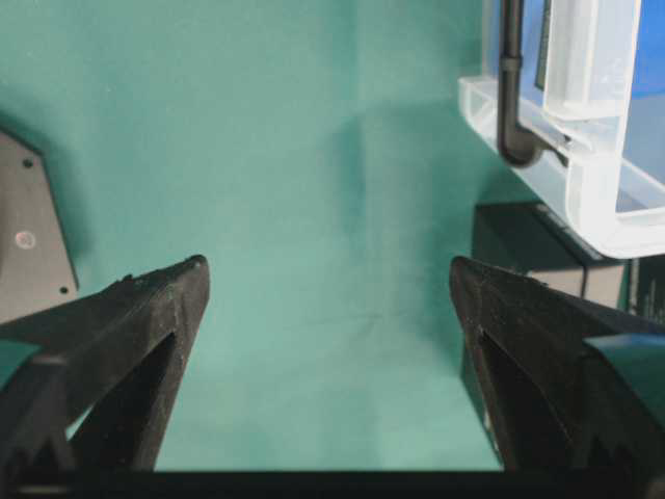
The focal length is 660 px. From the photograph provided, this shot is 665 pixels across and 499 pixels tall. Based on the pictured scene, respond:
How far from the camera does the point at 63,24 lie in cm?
34.5

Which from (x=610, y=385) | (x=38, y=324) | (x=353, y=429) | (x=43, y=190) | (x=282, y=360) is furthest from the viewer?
(x=353, y=429)

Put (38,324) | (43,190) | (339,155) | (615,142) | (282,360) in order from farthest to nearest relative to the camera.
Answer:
(282,360), (339,155), (43,190), (615,142), (38,324)

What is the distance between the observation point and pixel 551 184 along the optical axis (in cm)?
29.7

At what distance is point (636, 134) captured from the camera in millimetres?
416

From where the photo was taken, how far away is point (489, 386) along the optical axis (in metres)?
0.14

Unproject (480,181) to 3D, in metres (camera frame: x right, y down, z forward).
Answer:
(0.101, -0.040, 0.421)

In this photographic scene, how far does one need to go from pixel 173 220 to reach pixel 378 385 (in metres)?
0.19

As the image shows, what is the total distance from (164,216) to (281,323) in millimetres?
108

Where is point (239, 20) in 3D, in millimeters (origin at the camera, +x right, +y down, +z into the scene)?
(-44, -121, 356)

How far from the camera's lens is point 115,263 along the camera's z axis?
0.41m

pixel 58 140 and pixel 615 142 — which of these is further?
pixel 58 140

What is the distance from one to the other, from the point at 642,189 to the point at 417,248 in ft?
0.55

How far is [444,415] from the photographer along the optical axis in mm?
502

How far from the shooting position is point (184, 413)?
470 millimetres

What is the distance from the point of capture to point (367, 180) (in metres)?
0.41

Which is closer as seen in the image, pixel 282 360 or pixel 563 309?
pixel 563 309

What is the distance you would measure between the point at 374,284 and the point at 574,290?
0.13m

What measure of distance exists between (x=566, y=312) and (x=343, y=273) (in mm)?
321

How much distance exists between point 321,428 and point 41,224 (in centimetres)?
24.9

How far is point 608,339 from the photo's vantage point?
102 millimetres

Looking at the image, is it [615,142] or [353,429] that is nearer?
[615,142]

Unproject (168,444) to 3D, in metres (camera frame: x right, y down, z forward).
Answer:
(-0.111, 0.146, 0.482)
